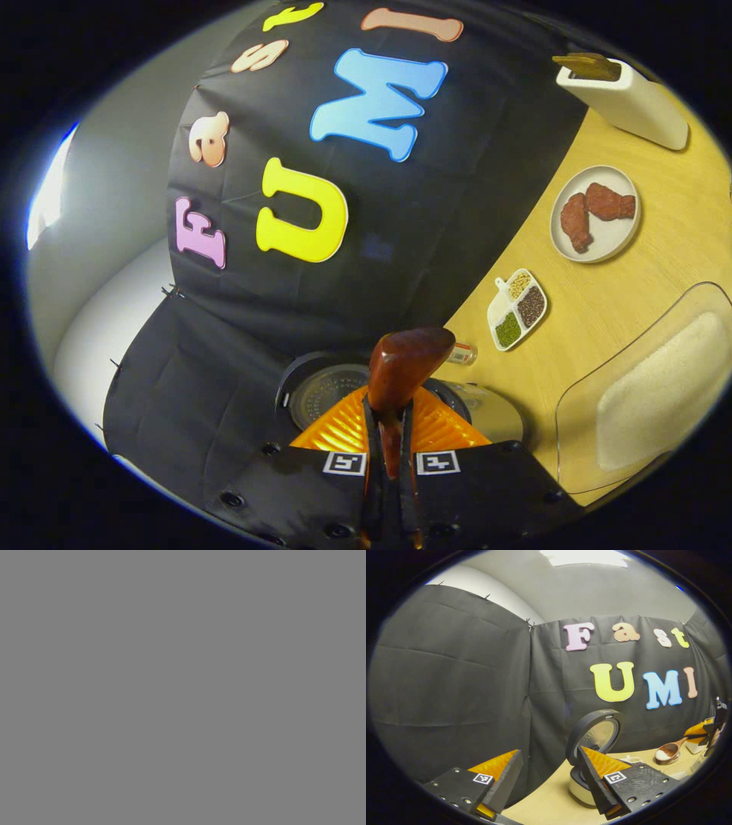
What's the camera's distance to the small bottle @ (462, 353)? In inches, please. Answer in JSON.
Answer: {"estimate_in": 20.7}
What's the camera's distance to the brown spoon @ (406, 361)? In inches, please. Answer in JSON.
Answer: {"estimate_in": 3.2}
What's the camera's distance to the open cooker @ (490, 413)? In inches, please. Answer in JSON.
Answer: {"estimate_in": 10.0}
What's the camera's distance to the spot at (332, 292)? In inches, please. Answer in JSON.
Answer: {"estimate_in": 34.3}
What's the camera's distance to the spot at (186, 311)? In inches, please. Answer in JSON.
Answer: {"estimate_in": 43.7}
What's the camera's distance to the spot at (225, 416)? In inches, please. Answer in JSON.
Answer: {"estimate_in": 29.6}
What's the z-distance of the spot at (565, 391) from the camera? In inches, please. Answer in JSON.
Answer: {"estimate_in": 9.0}
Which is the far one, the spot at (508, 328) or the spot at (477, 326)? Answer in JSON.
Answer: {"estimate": "spot at (477, 326)"}
